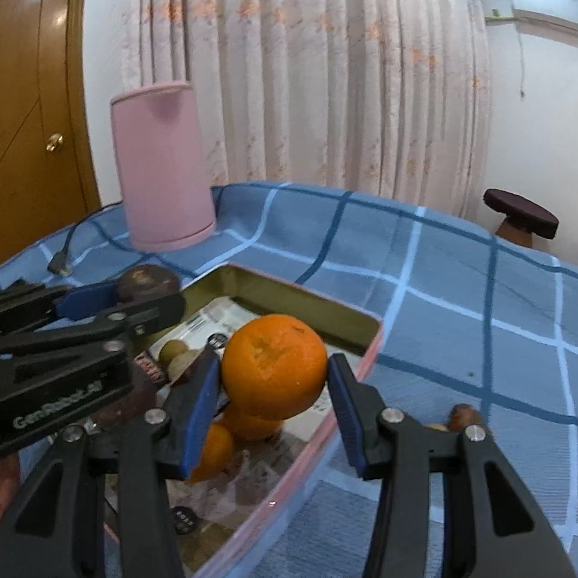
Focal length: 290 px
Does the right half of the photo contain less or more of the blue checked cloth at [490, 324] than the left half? more
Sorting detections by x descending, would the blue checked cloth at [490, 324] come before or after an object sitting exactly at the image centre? before
